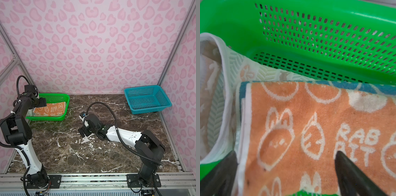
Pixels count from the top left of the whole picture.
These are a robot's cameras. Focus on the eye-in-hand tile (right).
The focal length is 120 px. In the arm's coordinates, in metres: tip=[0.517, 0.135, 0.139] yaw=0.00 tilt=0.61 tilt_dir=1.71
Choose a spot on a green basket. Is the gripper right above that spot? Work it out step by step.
Green basket: at (339, 12)
Spot straight below the gripper: (288, 137)
Offset right in the picture ≈ 0.061 m
Offset up in the picture ≈ 0.136 m
Picture right, in the arm's axes = (cos(yaw), sin(yaw)) = (cos(0.00), sin(0.00)) = (1.000, 0.000)
Picture up, in the arm's axes = (-sin(yaw), cos(yaw)) = (0.000, 1.000)
Move = offset right × picture right + offset up × picture up = 0.061 × (1.000, 0.000) + 0.136 × (0.000, 1.000) = (0.061, 0.136) m
New position = tip + move = (0.517, 0.135) + (0.061, 0.136) = (0.578, 0.271) m
Distance to move = √(0.061² + 0.136²) = 0.149 m
Lined up (within 0.02 m)? 0.149 ≥ 0.02, so no
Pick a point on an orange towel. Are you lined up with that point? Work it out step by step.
Orange towel: at (321, 112)
Spot straight below the gripper: (288, 137)
Offset right in the picture ≈ 0.045 m
Offset up in the picture ≈ 0.030 m
Picture right, in the arm's axes = (cos(yaw), sin(yaw)) = (cos(0.00), sin(0.00)) = (1.000, 0.000)
Picture up, in the arm's axes = (-sin(yaw), cos(yaw)) = (0.000, 1.000)
Move = offset right × picture right + offset up × picture up = 0.045 × (1.000, 0.000) + 0.030 × (0.000, 1.000) = (0.045, 0.030) m
New position = tip + move = (0.517, 0.135) + (0.045, 0.030) = (0.562, 0.165) m
Distance to move = √(0.045² + 0.030²) = 0.054 m
Lined up (within 0.02 m)? 0.054 ≥ 0.02, so no
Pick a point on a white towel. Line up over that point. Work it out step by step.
White towel: at (201, 103)
Spot straight below the gripper: (288, 137)
Offset right in the picture ≈ -0.101 m
Offset up in the picture ≈ 0.043 m
Picture right, in the arm's axes = (cos(yaw), sin(yaw)) = (cos(0.00), sin(0.00)) = (1.000, 0.000)
Picture up, in the arm's axes = (-sin(yaw), cos(yaw)) = (0.000, 1.000)
Move = offset right × picture right + offset up × picture up = -0.101 × (1.000, 0.000) + 0.043 × (0.000, 1.000) = (-0.101, 0.043) m
New position = tip + move = (0.517, 0.135) + (-0.101, 0.043) = (0.416, 0.178) m
Distance to move = √((-0.101)² + 0.043²) = 0.110 m
Lined up to begin with (within 0.02 m)? 0.110 ≥ 0.02, so no
